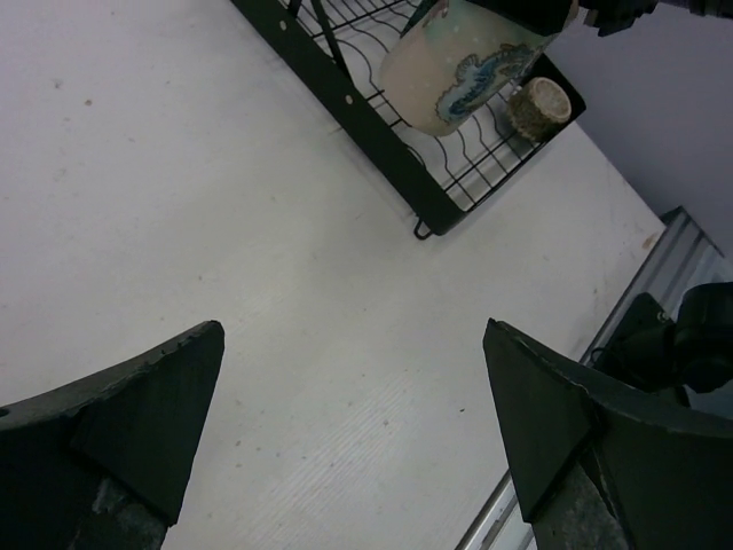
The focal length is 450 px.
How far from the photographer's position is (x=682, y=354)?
0.409m

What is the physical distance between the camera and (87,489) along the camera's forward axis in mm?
82

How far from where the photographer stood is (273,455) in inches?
13.46

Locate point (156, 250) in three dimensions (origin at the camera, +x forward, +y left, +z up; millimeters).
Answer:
(358, 176, 23)

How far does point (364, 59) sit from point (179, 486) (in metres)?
0.494

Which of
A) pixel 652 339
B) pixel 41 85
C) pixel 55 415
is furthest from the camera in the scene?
pixel 652 339

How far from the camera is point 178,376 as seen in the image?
0.119 meters

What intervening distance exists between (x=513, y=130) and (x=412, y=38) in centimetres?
26.2

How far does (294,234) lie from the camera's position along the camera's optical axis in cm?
41.1

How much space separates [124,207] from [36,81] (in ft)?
0.428

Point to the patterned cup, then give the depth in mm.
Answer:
(459, 69), 327 mm

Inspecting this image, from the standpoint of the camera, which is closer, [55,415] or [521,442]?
[55,415]

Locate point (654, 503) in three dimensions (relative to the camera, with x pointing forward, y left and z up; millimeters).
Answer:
(66, -42, -34)

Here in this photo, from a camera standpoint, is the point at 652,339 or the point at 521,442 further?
the point at 652,339

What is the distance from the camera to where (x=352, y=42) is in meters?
0.509

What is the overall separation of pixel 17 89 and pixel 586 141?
66.0cm

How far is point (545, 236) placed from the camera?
540 millimetres

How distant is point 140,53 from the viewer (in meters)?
0.410
